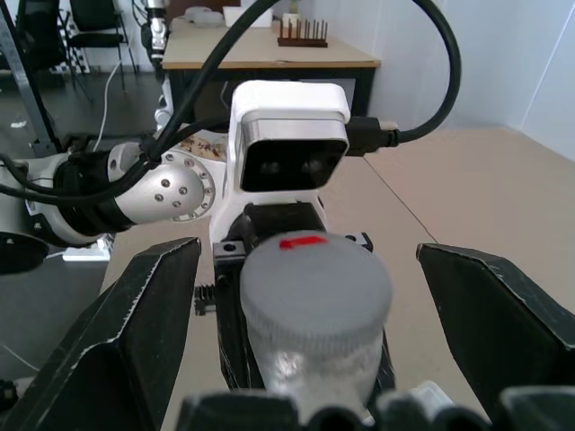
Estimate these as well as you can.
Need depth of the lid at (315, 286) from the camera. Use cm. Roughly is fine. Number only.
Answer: 10
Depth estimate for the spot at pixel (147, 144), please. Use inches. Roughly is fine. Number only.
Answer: 7
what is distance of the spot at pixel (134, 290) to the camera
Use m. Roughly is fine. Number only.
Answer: 0.07
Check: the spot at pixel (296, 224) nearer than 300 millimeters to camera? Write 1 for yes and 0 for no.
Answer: 1
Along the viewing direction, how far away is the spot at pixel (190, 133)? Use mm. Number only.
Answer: 184
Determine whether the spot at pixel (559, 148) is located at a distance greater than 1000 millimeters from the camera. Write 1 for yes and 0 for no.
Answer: 0
